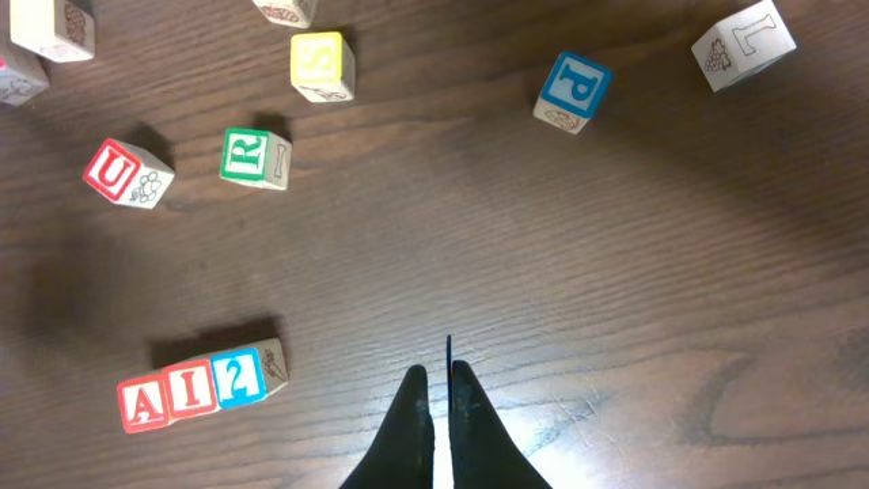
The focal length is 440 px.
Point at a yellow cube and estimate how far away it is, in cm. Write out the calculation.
Location: (321, 55)
Edge pixels: (323, 33), (323, 101)
Apparent size = 101 − 33 = 68 px
Actual size ≈ 3.8 cm
Distance from the camera = focal length × actual size ÷ apparent size = 440 × 3.8 ÷ 68 = 24.6 cm
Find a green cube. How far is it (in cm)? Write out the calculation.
Location: (254, 165)
Edge pixels: (252, 185), (261, 130)
Apparent size = √((261 − 252)² + (185 − 130)²) = 56 px
Actual size ≈ 3.2 cm
Distance from the camera = focal length × actual size ÷ apparent size = 440 × 3.2 ÷ 56 = 25.1 cm
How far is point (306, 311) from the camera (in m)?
0.277
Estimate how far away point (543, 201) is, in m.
0.265
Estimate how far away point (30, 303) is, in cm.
29.7
